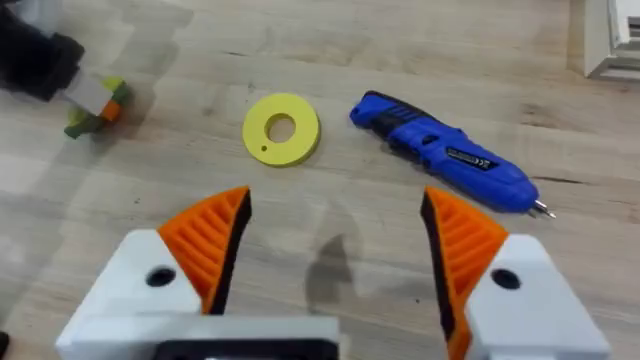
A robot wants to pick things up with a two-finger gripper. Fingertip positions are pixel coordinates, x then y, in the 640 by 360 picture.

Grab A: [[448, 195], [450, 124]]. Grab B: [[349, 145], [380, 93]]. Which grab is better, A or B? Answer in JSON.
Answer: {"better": "A", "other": "off_balance"}

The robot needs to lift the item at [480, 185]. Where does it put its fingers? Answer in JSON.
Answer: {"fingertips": [[421, 179], [454, 124]]}

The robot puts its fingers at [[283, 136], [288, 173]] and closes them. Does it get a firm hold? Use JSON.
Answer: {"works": true}

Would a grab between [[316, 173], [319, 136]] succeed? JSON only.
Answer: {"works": false, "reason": "finger_hits_object"}

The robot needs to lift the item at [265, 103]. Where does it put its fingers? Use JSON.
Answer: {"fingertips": [[281, 133], [285, 89]]}

